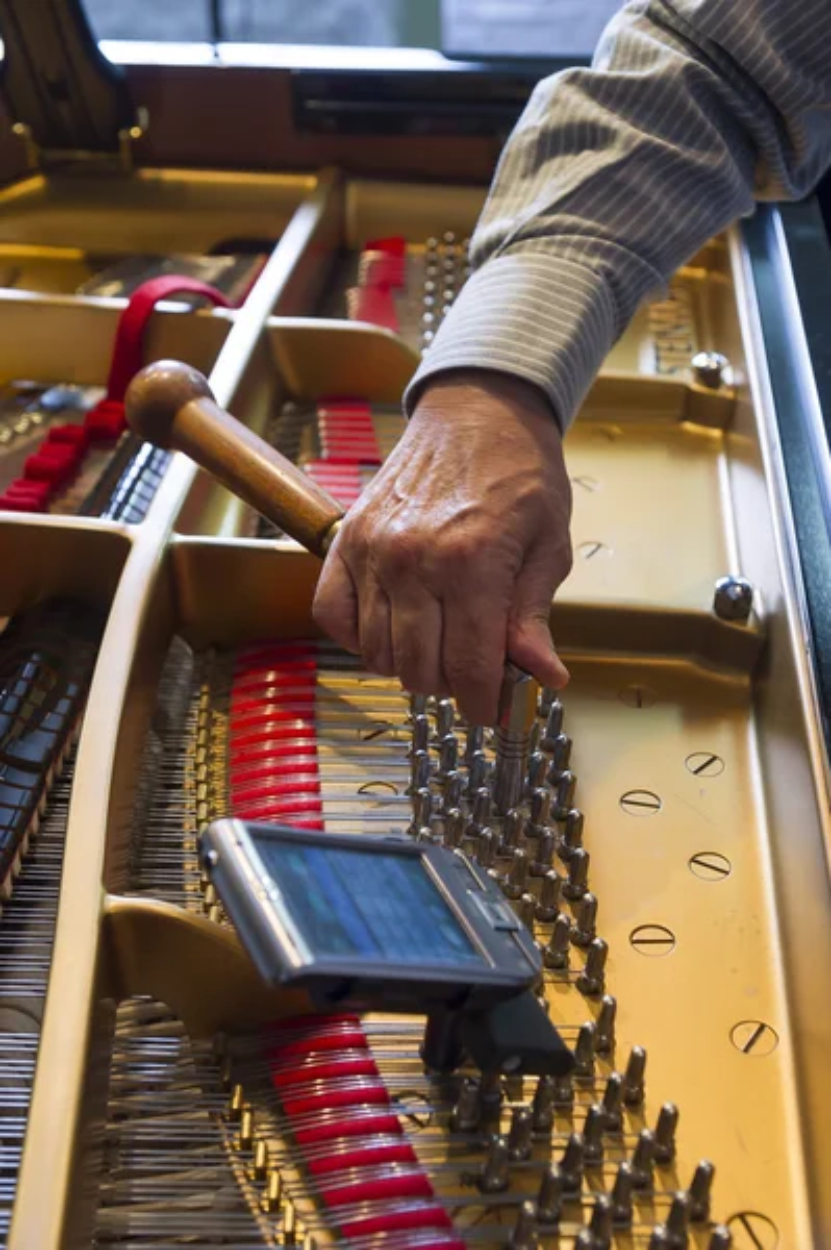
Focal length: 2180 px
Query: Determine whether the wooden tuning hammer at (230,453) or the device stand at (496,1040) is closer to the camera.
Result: device stand
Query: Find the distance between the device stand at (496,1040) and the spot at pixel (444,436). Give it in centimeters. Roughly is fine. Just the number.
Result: 31
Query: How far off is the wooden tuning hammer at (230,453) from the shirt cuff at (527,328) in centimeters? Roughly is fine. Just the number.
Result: 16
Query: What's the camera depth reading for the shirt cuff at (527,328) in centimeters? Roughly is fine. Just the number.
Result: 106
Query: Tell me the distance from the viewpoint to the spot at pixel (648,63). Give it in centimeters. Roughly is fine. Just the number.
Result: 112
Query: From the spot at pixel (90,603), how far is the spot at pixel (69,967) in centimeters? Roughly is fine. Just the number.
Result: 31
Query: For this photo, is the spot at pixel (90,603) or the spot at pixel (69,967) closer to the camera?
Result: spot at pixel (69,967)
